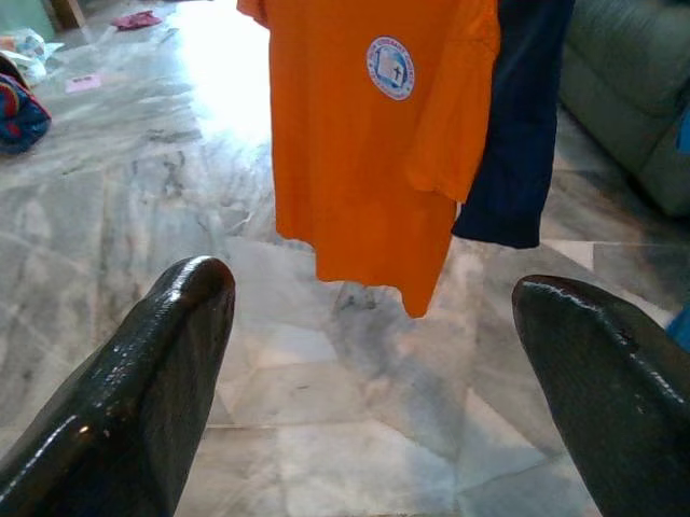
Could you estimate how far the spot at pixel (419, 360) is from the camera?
84.9 cm
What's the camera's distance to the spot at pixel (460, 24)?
39.7 cm
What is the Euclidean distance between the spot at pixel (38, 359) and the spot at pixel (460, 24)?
95.4 cm
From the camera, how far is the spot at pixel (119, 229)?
109.9 cm
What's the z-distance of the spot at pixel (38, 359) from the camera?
85.5 cm
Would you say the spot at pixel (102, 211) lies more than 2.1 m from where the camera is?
nope
